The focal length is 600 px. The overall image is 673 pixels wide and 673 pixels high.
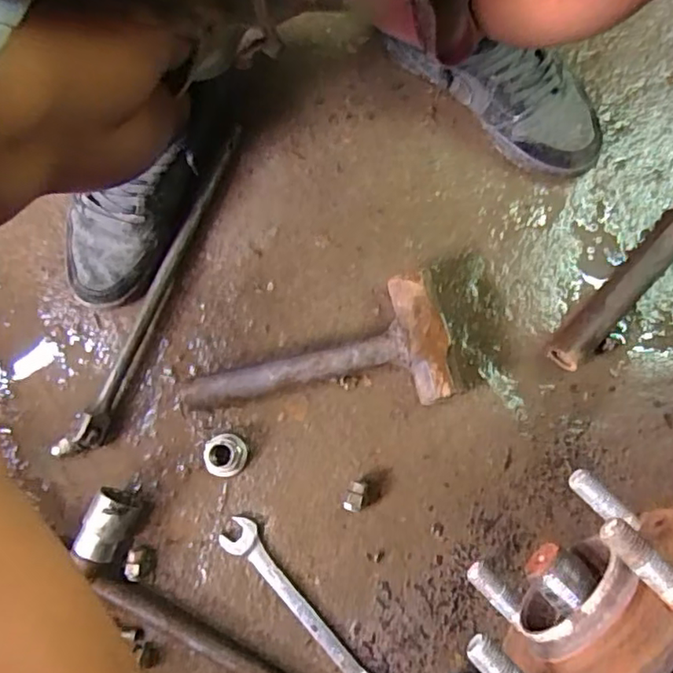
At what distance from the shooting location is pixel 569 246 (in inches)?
23.89

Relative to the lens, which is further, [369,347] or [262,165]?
[262,165]

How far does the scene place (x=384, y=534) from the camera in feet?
1.85

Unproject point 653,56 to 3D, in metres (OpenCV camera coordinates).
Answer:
(0.344, -0.304, 0.650)

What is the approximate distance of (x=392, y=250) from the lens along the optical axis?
61.7cm

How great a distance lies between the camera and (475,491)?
1.873ft

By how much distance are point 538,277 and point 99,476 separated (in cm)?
47.4

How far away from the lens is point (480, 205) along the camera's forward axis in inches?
24.58

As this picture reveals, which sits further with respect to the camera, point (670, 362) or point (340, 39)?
point (340, 39)

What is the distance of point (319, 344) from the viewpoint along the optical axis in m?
0.60

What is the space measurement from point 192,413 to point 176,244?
0.554ft

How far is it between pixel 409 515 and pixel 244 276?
11.34 inches

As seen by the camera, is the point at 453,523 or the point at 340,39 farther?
the point at 340,39

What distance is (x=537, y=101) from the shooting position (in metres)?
0.58

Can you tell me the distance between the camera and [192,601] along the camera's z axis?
1.835ft

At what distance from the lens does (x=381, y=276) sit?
2.011ft

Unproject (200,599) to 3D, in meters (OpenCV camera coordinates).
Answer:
(-0.127, 0.246, 0.560)

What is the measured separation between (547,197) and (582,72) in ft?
0.50

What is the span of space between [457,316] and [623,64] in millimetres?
336

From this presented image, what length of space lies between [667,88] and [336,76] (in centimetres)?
35.5

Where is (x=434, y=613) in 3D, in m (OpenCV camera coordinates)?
(0.090, 0.254, 0.548)
